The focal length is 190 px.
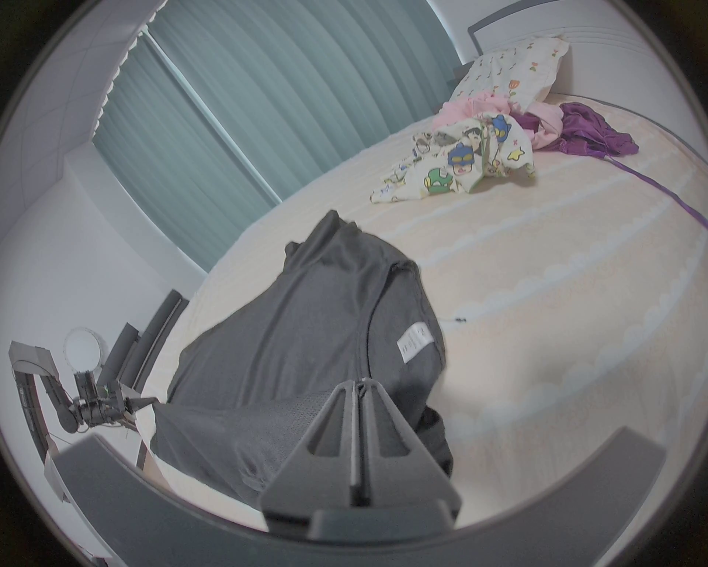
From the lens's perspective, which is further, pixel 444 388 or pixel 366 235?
pixel 366 235

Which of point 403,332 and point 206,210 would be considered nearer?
point 403,332

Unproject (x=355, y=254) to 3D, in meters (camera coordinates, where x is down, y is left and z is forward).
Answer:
(-0.039, -0.003, 0.255)

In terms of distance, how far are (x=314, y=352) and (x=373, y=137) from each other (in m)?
1.55

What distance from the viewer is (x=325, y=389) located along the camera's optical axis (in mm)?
159

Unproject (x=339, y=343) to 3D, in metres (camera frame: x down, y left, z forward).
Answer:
(0.060, 0.013, 0.185)

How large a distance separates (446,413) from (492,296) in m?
0.10

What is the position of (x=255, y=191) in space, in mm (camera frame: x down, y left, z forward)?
(-814, 870, 1486)

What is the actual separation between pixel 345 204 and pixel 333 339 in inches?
14.26

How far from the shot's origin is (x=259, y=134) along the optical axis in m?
1.16

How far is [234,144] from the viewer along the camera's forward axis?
1184 mm

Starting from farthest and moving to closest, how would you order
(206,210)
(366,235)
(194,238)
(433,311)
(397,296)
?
1. (194,238)
2. (206,210)
3. (366,235)
4. (397,296)
5. (433,311)

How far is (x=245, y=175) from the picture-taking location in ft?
4.52

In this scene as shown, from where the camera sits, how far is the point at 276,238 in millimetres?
607

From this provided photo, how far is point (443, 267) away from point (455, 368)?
0.10m

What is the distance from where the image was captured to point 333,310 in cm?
22.0

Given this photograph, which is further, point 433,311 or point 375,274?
point 375,274

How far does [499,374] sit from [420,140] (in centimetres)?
41.2

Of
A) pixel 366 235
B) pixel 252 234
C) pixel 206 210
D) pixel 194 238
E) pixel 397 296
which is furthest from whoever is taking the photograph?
pixel 194 238

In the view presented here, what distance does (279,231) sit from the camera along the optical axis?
0.66m

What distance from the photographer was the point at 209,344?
349mm

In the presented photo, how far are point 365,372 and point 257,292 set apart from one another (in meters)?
0.33

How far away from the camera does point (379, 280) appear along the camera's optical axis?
0.664 ft
